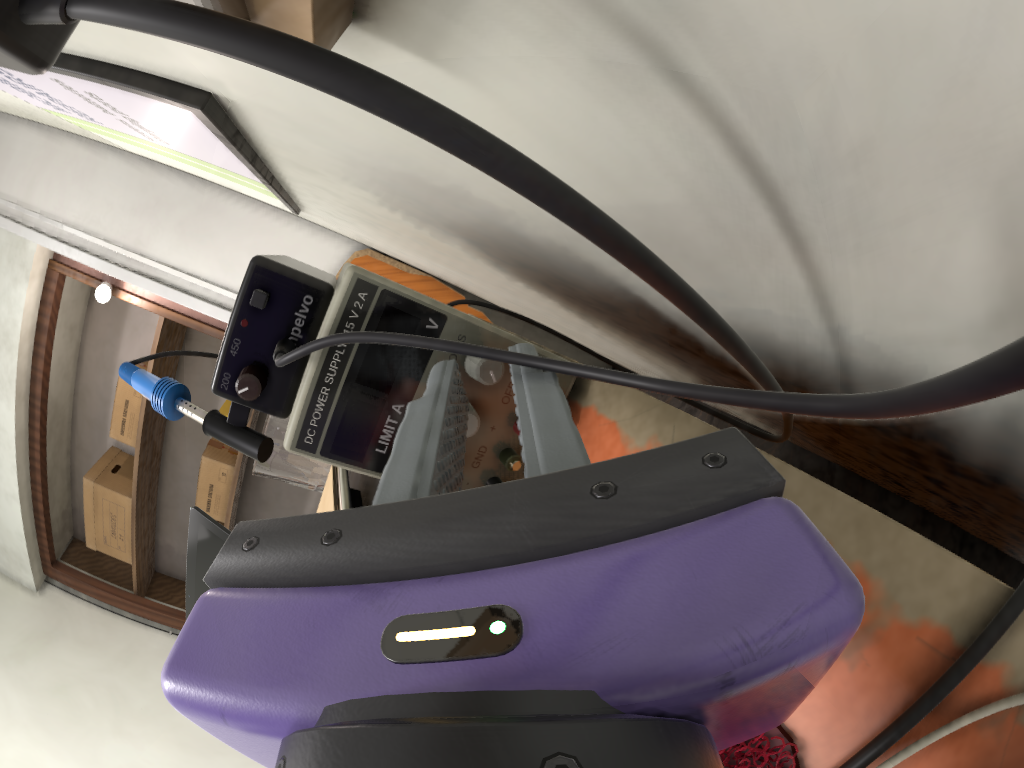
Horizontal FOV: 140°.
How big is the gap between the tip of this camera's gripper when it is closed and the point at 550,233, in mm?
92

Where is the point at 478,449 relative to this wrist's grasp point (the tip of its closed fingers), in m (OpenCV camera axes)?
(-0.008, 0.039, 0.041)

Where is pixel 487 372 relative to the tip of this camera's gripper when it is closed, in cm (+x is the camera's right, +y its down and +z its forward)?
(-0.1, -0.2, 1.3)

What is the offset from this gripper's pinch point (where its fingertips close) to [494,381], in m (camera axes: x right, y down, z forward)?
(0.002, 0.002, 0.016)

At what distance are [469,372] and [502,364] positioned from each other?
1.8 cm

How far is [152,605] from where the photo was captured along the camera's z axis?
1.21 m

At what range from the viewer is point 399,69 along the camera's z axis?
9.7 centimetres

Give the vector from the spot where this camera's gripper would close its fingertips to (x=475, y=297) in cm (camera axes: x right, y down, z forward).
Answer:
(-8.9, -23.4, 93.8)

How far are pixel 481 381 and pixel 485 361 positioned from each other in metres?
0.01

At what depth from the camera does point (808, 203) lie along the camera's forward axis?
0.248 feet

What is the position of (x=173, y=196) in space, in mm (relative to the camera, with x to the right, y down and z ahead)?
(-838, -464, 719)

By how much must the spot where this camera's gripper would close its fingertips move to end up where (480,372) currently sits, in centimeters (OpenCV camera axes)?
(-0.4, -0.2, 1.2)

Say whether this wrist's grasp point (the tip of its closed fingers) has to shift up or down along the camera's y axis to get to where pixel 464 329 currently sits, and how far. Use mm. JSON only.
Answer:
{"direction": "up", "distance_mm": 24}

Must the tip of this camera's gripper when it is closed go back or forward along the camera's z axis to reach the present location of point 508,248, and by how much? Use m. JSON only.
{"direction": "forward", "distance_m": 0.126}

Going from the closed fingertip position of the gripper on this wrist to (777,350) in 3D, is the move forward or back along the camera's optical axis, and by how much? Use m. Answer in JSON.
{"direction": "forward", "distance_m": 0.024}

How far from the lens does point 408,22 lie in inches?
2.83

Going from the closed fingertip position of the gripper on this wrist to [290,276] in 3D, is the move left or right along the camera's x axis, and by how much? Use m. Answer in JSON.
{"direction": "left", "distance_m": 0.101}

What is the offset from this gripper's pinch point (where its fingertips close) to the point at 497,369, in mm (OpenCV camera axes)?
(4, -4, 15)

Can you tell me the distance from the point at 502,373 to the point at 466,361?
2.0 centimetres

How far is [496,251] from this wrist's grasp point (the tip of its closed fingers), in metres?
0.20
